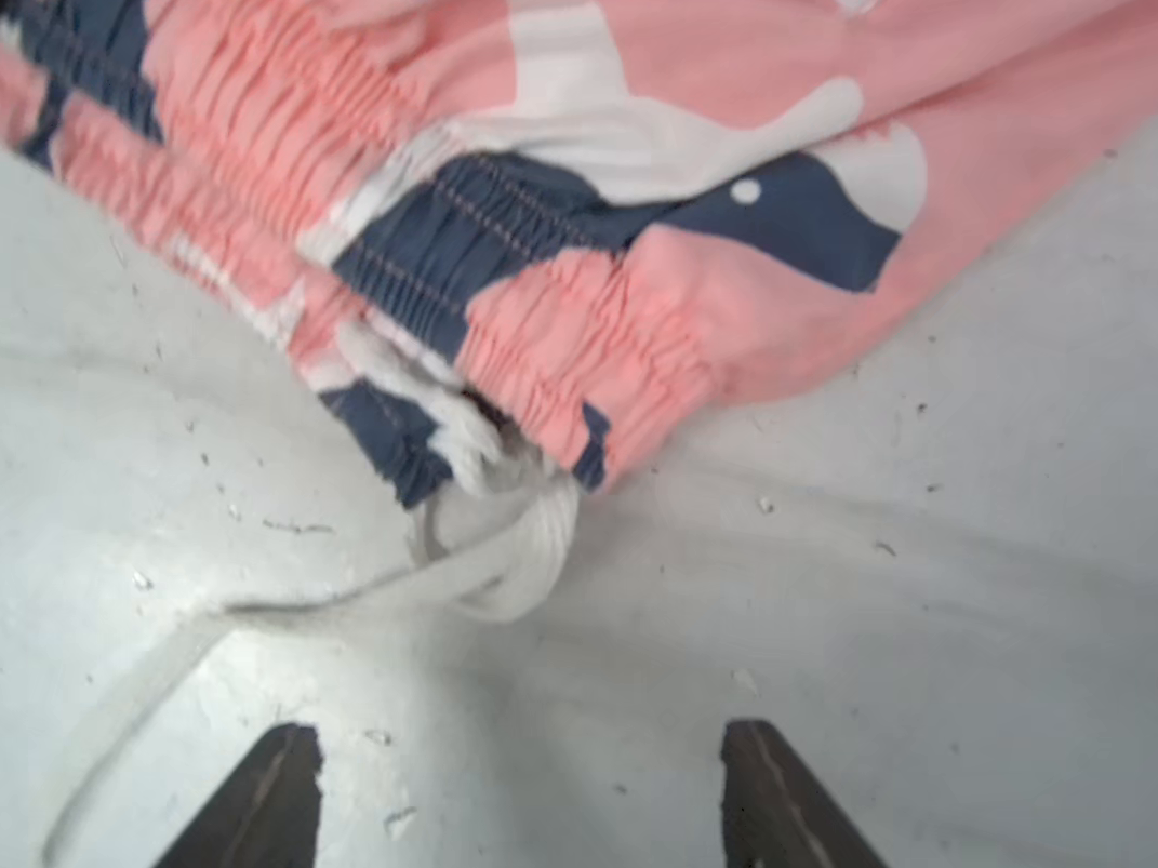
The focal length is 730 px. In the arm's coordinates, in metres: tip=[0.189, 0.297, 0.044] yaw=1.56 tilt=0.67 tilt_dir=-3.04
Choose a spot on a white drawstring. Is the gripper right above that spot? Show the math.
White drawstring: at (496, 571)
Spot straight below the gripper: (549, 702)
Offset right in the image ≈ -0.009 m
Offset up in the image ≈ 0.021 m
Image right, in the arm's axes = (cos(yaw), sin(yaw)) = (cos(1.56), sin(1.56)) = (0.011, 1.000)
Image up, in the arm's axes = (-sin(yaw), cos(yaw)) = (-1.000, 0.011)
Move = offset right × image right + offset up × image up = -0.009 × (0.011, 1.000) + 0.021 × (-1.000, 0.011) = (-0.021, -0.009) m
Target = tip + move = (0.189, 0.297) + (-0.021, -0.009) = (0.168, 0.288) m
Length of the move = √((-0.021)² + (-0.009)²) = 0.023 m
Lined up (within 0.02 m)? 0.023 ≥ 0.02, so no
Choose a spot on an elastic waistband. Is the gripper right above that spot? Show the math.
Elastic waistband: at (296, 70)
Spot straight below the gripper: (549, 702)
Offset right in the image ≈ -0.037 m
Offset up in the image ≈ 0.092 m
Image right, in the arm's axes = (cos(yaw), sin(yaw)) = (cos(1.56), sin(1.56)) = (0.011, 1.000)
Image up, in the arm's axes = (-sin(yaw), cos(yaw)) = (-1.000, 0.011)
Move = offset right × image right + offset up × image up = -0.037 × (0.011, 1.000) + 0.092 × (-1.000, 0.011) = (-0.092, -0.036) m
Target = tip + move = (0.189, 0.297) + (-0.092, -0.036) = (0.097, 0.261) m
Length of the move = √((-0.092)² + (-0.036)²) = 0.099 m
Lined up (within 0.02 m)? 0.099 ≥ 0.02, so no
